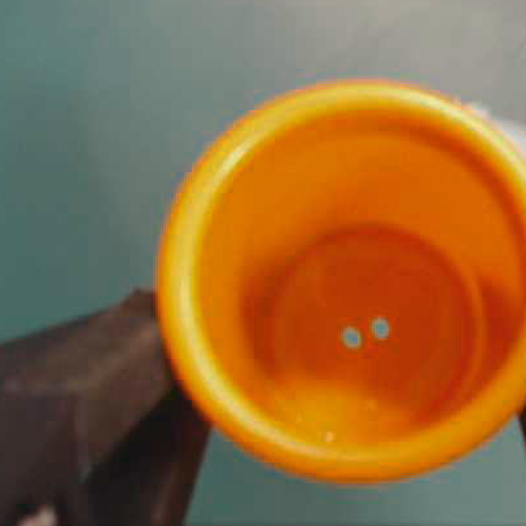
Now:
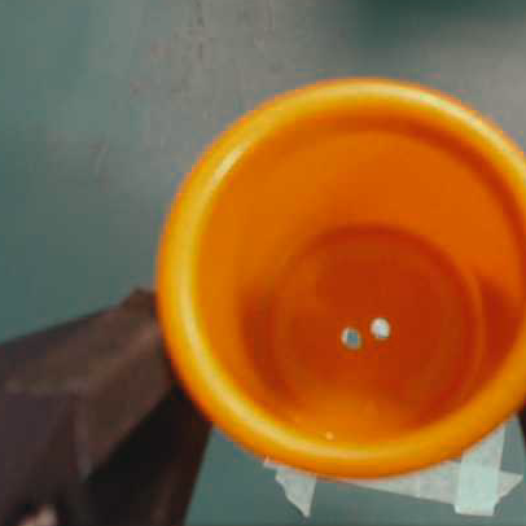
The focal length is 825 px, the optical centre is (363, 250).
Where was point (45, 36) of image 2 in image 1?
out of view
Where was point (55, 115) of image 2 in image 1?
out of view
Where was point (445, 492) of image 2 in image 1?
out of view
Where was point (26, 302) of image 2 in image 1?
[152, 97]
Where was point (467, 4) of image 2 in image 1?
out of view
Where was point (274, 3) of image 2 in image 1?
out of view
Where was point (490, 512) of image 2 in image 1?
out of view
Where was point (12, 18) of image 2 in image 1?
out of view
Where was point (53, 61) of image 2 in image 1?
out of view
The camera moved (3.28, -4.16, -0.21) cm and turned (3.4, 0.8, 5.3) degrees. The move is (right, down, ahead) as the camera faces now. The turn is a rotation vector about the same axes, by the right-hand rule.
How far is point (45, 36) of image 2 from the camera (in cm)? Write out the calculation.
Same point in image 1: out of view, so can't triangulate
Estimated depth ≈ 28.2 cm
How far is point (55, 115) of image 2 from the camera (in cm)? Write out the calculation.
Same point in image 1: out of view, so can't triangulate
Estimated depth ≈ 27.3 cm
